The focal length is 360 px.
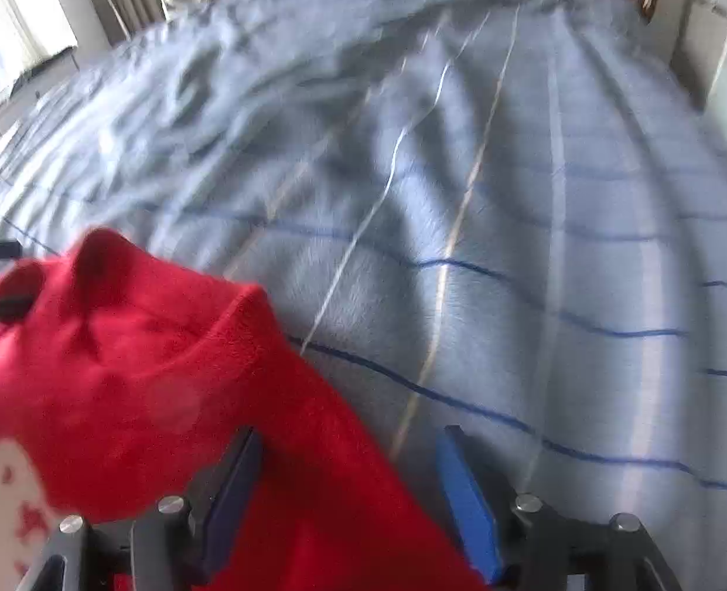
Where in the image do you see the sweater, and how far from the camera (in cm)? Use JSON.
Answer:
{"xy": [154, 382], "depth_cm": 12.7}

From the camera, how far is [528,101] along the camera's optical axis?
248 mm

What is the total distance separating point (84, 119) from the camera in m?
0.376

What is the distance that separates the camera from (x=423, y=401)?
0.123 meters

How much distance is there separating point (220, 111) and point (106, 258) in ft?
0.551

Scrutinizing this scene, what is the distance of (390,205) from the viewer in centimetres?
18.0

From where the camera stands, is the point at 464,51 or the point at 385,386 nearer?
the point at 385,386

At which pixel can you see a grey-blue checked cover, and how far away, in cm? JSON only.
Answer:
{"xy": [546, 201], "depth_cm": 17.4}

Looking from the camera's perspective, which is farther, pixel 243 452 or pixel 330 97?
pixel 330 97

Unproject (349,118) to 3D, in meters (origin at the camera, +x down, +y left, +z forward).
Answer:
(-0.126, 0.009, 0.233)

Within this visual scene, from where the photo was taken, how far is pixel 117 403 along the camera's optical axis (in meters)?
0.123

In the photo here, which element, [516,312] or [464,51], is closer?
[516,312]

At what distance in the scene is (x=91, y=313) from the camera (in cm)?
15.4

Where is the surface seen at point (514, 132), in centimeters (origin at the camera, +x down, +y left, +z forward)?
(-11.4, -10.3, 21.5)

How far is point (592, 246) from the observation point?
152 millimetres

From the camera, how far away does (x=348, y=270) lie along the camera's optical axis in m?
0.160

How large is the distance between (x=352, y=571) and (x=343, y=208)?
0.524 ft

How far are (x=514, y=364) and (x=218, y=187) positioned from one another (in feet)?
0.595

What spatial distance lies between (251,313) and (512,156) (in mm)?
176
